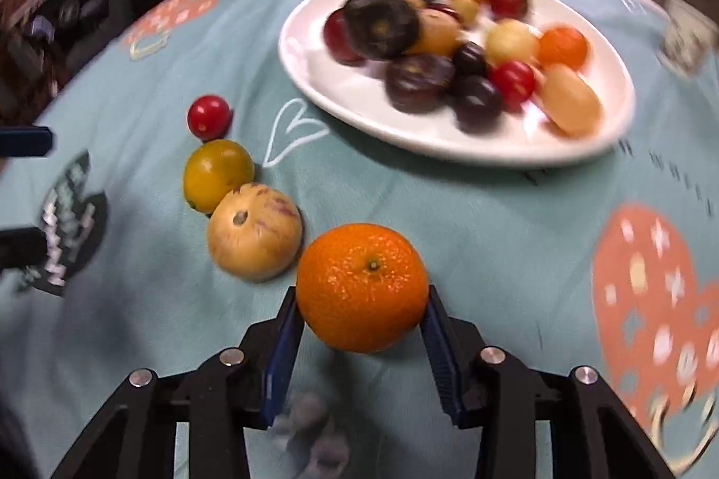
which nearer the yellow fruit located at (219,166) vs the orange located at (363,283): the orange
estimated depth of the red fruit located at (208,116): 18.2 centimetres
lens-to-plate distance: 19.0 centimetres
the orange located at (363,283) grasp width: 4.2 centimetres
